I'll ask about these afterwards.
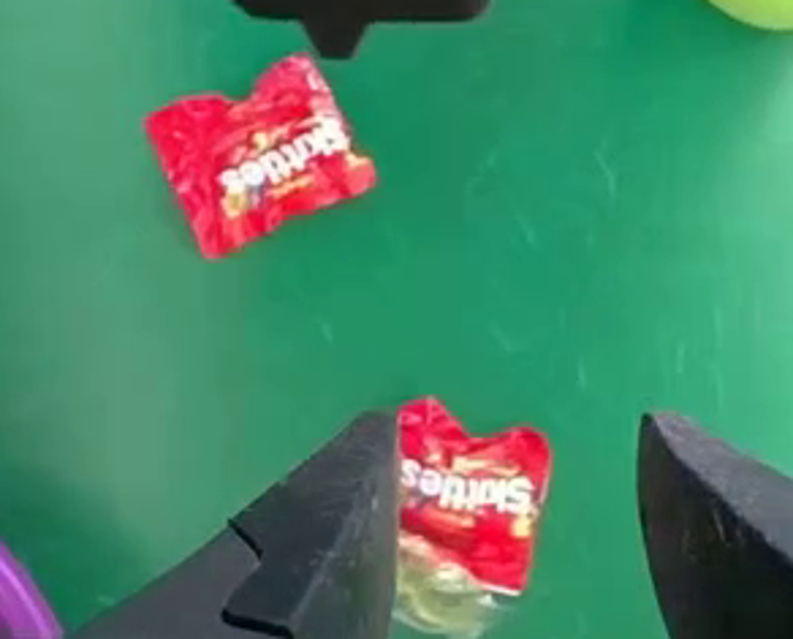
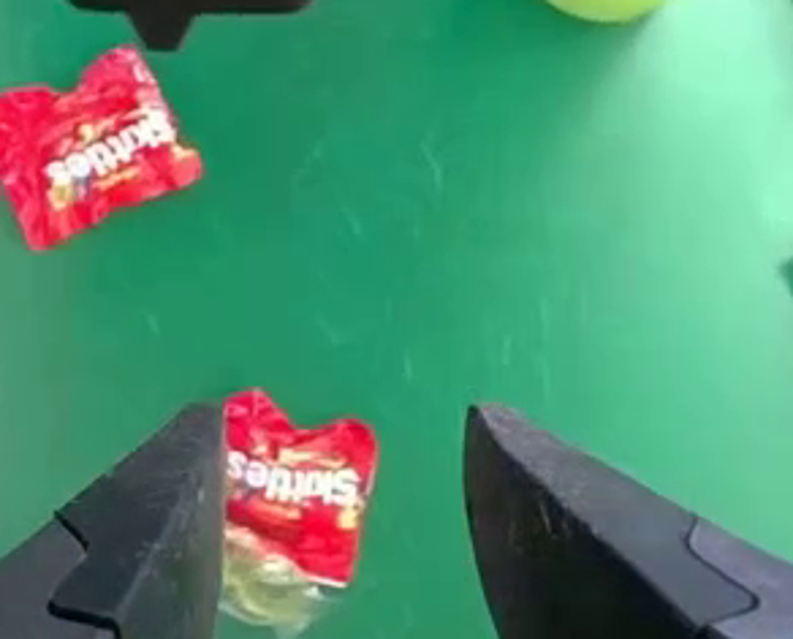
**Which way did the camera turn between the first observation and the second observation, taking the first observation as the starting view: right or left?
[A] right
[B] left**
[A]

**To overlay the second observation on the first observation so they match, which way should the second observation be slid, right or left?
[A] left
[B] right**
[B]

